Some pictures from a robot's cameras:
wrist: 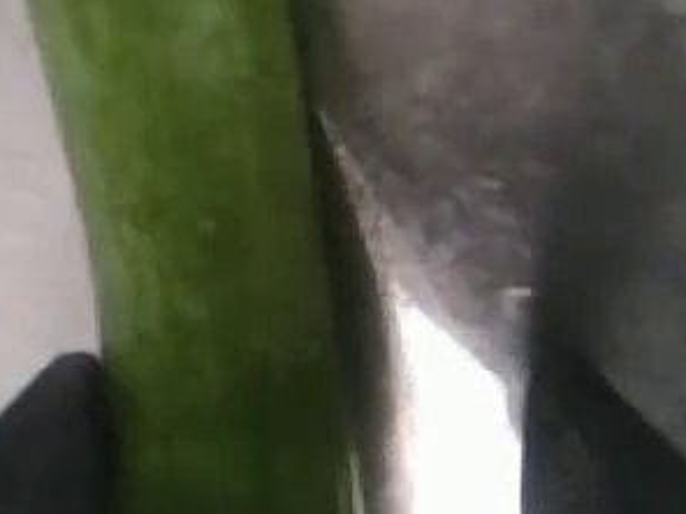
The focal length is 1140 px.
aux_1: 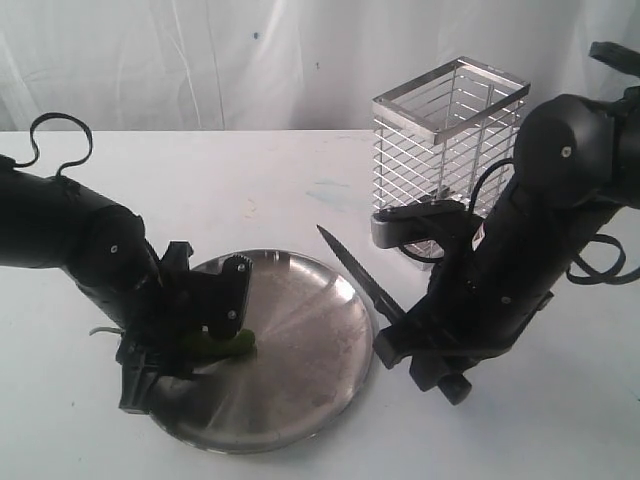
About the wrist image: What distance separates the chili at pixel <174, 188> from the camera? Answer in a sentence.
I'd estimate 101 mm.
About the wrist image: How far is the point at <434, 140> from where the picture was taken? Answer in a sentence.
The depth is 115 mm.
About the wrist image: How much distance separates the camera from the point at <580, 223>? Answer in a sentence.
It's about 115 mm away.
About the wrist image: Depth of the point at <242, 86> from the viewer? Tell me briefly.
100 mm from the camera.
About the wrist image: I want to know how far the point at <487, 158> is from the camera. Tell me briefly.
115 mm or so.
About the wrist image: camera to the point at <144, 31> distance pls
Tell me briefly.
98 mm or so.
